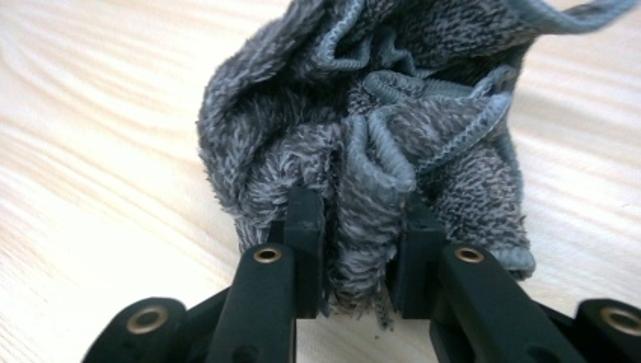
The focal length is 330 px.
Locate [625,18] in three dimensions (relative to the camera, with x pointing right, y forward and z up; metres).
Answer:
(0.151, 0.162, 0.080)

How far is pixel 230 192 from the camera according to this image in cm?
9.5

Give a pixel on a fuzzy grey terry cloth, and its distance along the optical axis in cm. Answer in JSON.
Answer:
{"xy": [362, 136], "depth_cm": 8.3}

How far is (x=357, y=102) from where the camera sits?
10.4cm

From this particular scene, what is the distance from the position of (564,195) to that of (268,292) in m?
0.126

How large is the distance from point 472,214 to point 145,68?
18.1cm

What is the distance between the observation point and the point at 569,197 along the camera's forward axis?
0.127 m

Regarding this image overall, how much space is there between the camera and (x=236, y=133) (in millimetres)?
92

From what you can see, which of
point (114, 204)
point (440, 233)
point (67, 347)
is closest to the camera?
point (440, 233)

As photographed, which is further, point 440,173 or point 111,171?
point 111,171

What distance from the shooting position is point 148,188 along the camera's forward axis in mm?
148

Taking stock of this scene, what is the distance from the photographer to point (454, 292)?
64 mm

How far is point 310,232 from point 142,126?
13.1 cm

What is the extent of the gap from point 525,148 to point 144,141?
6.85 inches

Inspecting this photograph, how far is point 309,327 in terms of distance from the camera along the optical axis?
0.383 ft

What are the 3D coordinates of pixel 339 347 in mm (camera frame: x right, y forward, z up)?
(7, 113, -57)

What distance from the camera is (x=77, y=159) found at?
0.523ft

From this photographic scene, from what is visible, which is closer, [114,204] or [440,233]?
[440,233]
